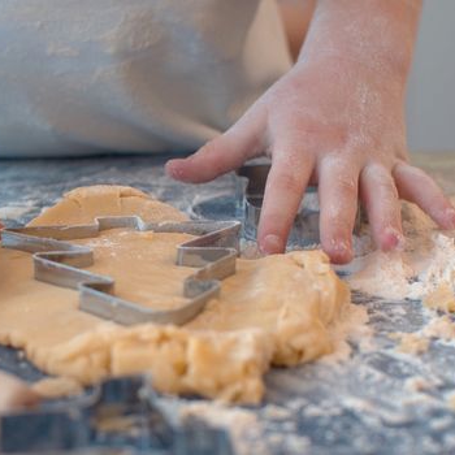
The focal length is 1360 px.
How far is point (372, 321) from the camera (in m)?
0.570
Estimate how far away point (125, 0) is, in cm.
80.9
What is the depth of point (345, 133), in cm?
69.7
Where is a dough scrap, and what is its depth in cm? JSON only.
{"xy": [152, 276], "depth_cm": 57.5}
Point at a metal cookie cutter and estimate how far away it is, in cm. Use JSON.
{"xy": [100, 286], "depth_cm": 54.5}
